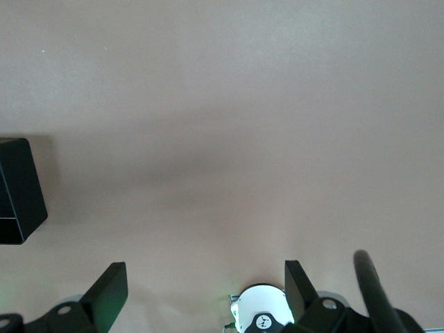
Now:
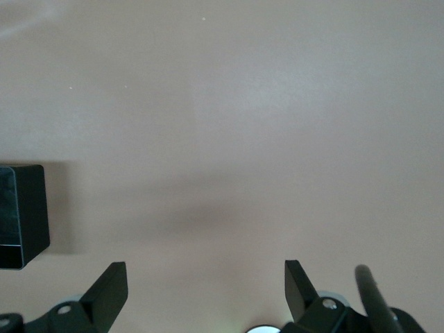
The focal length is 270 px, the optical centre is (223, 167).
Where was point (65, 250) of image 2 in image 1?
[64, 221]
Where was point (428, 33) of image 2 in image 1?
out of view
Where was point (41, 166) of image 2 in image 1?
[26, 139]
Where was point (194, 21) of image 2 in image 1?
out of view
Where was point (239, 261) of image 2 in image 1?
[237, 227]
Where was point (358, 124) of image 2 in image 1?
[364, 85]
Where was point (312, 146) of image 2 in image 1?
[313, 111]
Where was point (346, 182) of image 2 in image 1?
[347, 148]
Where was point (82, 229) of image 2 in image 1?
[77, 201]
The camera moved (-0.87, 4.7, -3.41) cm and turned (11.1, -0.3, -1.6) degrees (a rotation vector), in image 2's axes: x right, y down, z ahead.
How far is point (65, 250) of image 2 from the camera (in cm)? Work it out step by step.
In image 1: (64, 221)
Lens distortion: small
With the camera's turn undone = (64, 221) rotated by (-11.1, 0.3, 1.6) degrees = (54, 273)
Shift in y = 273 - 250 = 23 px
Pixels from centre = 273 - 167 = 106 px
Depth = (focal length * move down - pixels from centre * move ahead) / shift = (270 * 4.7 - 106 * (-3.41)) / 23 = (1269 - (-361.46)) / 23 = 1630.46 / 23 = 70.9 cm
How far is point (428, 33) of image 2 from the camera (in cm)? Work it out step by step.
In image 1: out of view, so can't triangulate
Estimated depth ~ 58.3 cm
